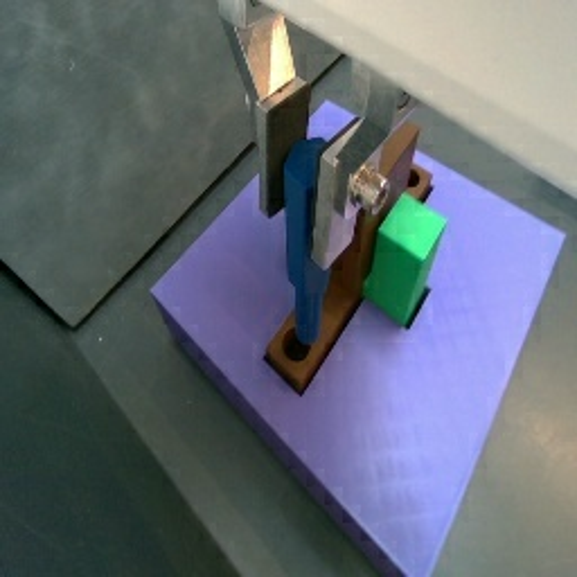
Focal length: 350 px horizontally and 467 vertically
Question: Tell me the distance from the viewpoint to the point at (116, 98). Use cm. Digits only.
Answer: 33.7

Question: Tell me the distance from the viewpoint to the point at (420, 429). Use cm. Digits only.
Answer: 21.3

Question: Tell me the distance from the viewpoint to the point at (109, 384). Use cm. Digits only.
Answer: 29.9

